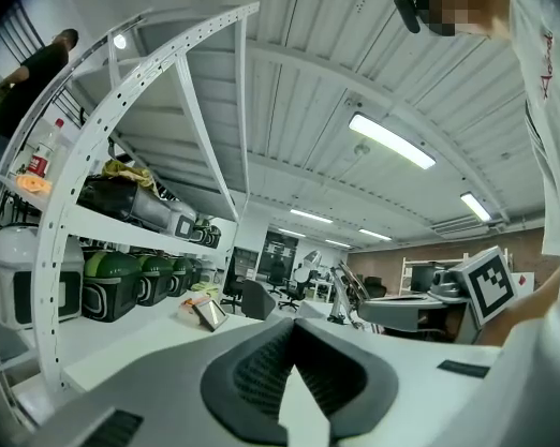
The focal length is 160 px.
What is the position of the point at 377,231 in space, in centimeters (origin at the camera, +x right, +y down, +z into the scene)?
(301.7, 20.7, 450.8)

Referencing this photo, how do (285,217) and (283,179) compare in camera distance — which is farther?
(285,217)

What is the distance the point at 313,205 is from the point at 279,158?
2.026m

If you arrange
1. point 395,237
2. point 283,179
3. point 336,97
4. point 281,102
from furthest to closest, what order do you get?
1. point 395,237
2. point 283,179
3. point 281,102
4. point 336,97

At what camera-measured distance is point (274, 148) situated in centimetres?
279.4

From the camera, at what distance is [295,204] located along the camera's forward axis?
4885mm

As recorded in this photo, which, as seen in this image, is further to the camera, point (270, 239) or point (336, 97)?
point (270, 239)

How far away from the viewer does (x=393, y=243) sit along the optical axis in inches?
181.17

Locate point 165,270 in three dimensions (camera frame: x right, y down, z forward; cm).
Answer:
(-68.4, 26.9, 84.4)

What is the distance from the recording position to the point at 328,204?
14.049 feet

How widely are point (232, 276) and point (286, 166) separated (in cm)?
227.6

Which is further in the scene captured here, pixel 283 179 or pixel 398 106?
pixel 283 179

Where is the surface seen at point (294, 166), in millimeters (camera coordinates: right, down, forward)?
(274, -1129, 3111)

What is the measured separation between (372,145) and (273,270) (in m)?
4.176

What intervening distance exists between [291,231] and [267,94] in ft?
11.940

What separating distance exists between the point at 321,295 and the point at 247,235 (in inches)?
128.45

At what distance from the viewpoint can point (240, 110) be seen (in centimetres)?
90.1

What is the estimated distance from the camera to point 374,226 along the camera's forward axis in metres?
4.554

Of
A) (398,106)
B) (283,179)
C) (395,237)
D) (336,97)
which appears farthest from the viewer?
(395,237)

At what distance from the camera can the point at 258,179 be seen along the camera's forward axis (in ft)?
13.235

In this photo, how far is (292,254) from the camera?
197.30 inches

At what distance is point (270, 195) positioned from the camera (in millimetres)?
4756

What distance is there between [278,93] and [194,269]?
2190 millimetres
